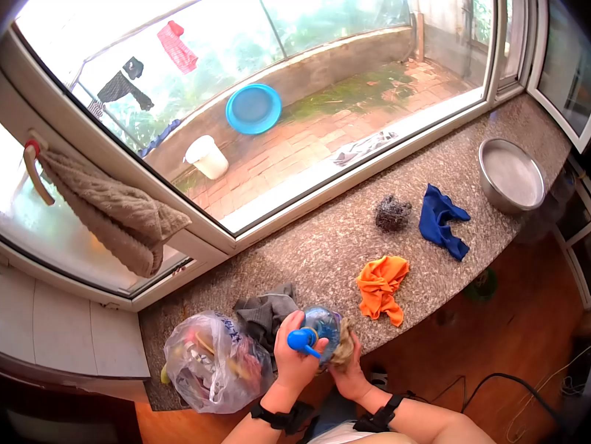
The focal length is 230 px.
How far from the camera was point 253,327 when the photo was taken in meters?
0.534

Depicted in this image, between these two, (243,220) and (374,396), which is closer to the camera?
(374,396)

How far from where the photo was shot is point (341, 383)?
0.329m

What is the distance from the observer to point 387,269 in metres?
0.516

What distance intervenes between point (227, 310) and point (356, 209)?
49.0 centimetres

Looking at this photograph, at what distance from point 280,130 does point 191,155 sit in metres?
0.874

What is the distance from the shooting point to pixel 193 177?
7.337 feet

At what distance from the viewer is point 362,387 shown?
1.074 feet

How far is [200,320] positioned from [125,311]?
45.8cm

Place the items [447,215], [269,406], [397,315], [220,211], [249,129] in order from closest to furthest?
[269,406]
[397,315]
[447,215]
[220,211]
[249,129]

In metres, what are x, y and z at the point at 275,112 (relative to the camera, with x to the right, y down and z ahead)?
(-0.195, -1.079, 2.057)

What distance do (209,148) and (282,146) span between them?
2.164 ft

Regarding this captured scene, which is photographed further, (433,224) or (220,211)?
(220,211)

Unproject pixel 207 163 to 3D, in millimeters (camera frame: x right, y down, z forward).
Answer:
(-790, -525, 1890)

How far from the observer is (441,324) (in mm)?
876

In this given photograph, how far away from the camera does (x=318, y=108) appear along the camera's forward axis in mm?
2090

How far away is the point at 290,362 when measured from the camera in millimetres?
331

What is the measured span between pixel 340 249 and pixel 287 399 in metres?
0.411

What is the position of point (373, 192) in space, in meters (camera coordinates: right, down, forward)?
(0.238, -0.090, 0.660)

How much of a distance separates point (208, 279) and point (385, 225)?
1.869ft

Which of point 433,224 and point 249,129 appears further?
point 249,129

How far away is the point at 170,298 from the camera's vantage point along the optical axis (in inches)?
27.82

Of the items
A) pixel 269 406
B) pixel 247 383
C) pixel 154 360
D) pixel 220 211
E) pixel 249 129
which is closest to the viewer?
pixel 269 406
